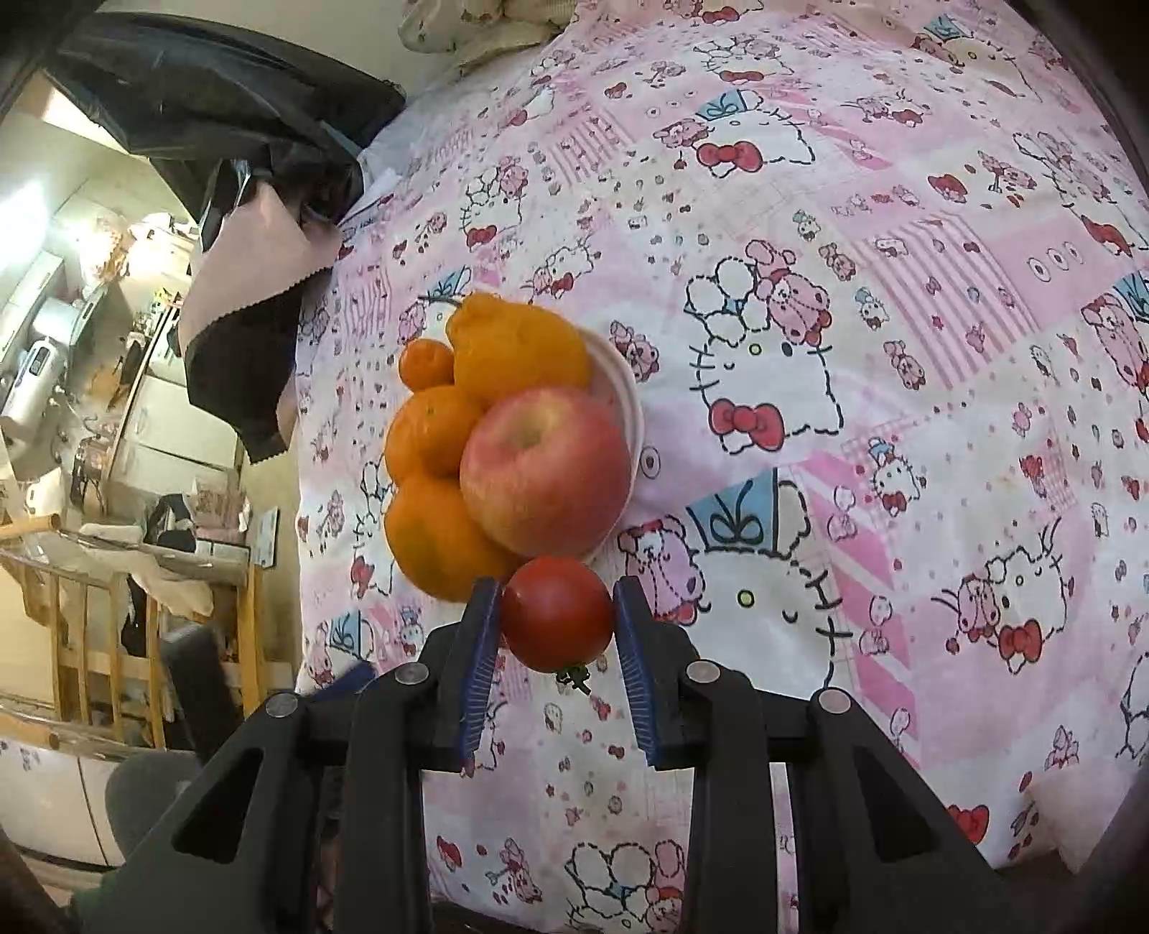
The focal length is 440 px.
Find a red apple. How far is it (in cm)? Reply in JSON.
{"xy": [544, 475], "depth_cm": 18.3}
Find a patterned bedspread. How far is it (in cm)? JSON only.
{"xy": [855, 238], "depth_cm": 19.0}
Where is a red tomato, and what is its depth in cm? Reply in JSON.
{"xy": [556, 608], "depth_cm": 10.7}
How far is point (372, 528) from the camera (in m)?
0.38
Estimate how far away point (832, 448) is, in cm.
18.9
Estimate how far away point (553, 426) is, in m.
0.19
